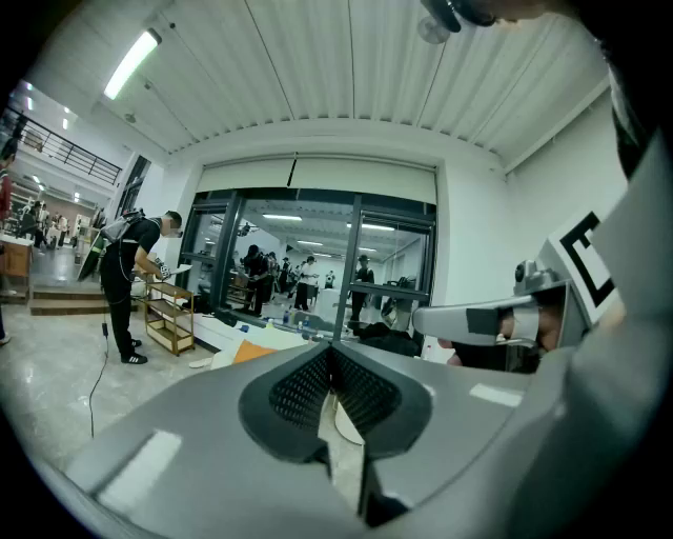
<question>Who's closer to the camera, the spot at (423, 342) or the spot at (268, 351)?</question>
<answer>the spot at (268, 351)</answer>
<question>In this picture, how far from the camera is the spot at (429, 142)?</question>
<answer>roughly 4.5 feet</answer>
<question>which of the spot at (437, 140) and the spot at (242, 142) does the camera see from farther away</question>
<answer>the spot at (242, 142)</answer>
